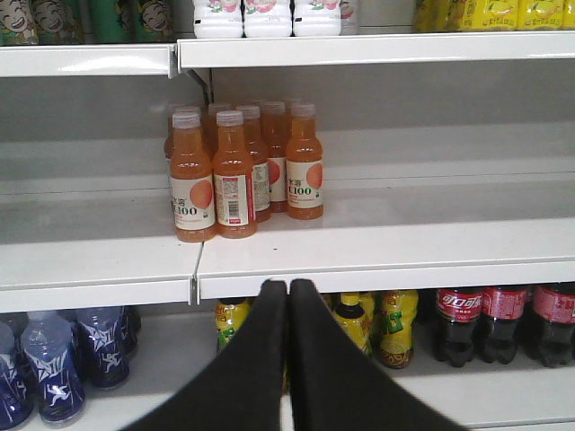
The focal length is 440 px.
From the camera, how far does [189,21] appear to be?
803 mm

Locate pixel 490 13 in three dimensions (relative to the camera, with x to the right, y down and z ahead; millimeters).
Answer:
(272, -249, 592)

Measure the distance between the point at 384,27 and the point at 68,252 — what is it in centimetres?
66.5

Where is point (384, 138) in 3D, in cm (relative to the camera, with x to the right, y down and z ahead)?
(20.4, -12.9, 90.7)

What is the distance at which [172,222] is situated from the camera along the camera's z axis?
0.779m

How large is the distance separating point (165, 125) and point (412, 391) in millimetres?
674

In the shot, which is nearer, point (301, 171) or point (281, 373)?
point (281, 373)

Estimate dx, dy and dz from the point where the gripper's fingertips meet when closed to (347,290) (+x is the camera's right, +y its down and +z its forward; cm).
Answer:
(8.6, 9.2, 49.3)

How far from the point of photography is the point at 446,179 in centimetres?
93.6

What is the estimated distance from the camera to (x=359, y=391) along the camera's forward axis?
6.8 centimetres

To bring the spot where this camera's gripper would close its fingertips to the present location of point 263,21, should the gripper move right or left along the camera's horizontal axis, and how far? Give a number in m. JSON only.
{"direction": "left", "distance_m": 0.027}

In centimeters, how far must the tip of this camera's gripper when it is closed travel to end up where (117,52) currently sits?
45.6

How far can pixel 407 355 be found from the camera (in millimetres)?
839

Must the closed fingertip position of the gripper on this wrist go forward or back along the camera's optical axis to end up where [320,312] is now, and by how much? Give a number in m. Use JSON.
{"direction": "back", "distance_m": 0.024}

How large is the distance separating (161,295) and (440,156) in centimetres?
62.7

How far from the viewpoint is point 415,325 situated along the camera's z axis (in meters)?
0.942

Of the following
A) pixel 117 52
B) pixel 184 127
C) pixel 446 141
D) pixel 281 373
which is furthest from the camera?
pixel 446 141

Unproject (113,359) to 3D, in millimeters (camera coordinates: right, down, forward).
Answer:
(-307, 283, 806)

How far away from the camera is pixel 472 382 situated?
81.1 cm

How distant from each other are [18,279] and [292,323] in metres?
0.623

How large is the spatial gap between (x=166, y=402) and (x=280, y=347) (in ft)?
0.083

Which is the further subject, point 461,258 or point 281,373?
point 461,258

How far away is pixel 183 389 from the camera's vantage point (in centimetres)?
6.9

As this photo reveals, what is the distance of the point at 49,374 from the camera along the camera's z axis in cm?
70.5

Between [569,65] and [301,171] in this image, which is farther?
[569,65]

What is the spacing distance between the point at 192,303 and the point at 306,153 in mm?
304

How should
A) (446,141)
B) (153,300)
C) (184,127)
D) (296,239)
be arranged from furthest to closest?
1. (446,141)
2. (296,239)
3. (184,127)
4. (153,300)
